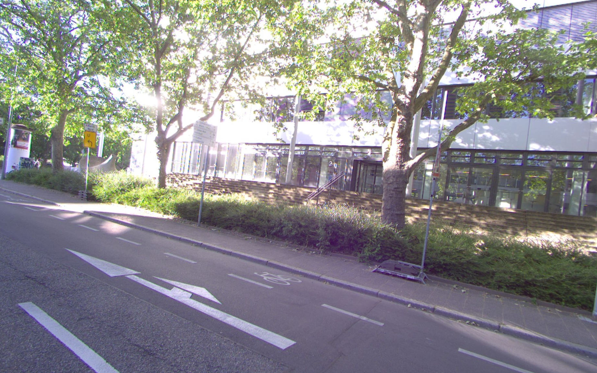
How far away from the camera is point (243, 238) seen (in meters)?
10.1

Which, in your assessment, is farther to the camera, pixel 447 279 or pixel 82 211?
pixel 82 211

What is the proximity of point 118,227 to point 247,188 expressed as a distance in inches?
436

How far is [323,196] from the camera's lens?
17.7m

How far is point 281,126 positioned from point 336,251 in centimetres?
605

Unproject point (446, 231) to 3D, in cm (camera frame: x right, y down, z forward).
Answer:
(424, 124, 920)

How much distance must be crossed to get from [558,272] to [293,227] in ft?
20.4

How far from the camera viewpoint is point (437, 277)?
7.34 m

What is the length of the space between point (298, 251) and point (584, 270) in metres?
6.41

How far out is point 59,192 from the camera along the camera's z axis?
679 inches

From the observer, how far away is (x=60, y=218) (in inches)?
387

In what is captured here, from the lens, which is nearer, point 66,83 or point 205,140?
point 205,140

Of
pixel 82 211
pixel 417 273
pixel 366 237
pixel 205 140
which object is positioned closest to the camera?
pixel 417 273

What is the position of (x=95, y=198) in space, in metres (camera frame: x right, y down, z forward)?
(-9.60, 0.56, 14.99)

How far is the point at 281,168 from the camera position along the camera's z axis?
32.3 m

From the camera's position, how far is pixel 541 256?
743cm

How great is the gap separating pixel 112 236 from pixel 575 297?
10374 mm

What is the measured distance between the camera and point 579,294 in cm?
621

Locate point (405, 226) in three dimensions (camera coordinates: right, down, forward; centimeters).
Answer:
(294, 106, 879)

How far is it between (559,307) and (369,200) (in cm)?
1076

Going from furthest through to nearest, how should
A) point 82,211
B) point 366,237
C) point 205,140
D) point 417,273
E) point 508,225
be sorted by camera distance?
1. point 508,225
2. point 82,211
3. point 205,140
4. point 366,237
5. point 417,273

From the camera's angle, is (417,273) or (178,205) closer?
(417,273)

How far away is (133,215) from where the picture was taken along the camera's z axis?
12.1 metres
